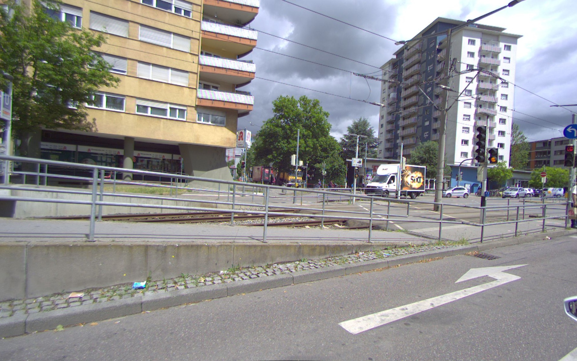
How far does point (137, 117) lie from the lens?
23.3 metres

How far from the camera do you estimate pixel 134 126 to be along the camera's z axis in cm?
2319

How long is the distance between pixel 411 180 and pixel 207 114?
1988cm

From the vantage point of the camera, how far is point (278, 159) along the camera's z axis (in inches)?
1374

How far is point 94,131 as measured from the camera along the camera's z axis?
23.5 m

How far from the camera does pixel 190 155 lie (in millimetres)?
26431

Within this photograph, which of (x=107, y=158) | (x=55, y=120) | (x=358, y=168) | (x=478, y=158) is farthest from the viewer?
(x=358, y=168)

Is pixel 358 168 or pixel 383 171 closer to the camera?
pixel 383 171

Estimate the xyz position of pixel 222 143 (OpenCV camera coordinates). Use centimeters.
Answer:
(-627, -343, 2729)

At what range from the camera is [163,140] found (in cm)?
2779

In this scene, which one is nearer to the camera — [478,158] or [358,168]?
[478,158]

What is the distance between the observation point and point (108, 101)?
2270 centimetres

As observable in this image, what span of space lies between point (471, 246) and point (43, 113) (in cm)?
2124

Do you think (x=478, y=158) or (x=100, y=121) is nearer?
(x=478, y=158)

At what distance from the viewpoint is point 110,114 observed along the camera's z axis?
22416 mm

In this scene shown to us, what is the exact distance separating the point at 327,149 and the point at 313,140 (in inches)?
1357

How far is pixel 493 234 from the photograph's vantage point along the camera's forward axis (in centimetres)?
851

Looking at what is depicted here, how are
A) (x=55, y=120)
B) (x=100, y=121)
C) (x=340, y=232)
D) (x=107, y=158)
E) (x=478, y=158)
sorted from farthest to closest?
(x=107, y=158)
(x=100, y=121)
(x=55, y=120)
(x=478, y=158)
(x=340, y=232)

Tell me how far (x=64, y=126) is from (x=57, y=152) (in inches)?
135

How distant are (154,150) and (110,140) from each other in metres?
3.57

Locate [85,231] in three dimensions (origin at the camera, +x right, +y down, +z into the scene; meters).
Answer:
(-2.83, 0.65, 4.08)

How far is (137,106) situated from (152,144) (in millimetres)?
4711

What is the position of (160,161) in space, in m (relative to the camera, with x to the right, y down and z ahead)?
(-12.39, -1.93, 28.27)
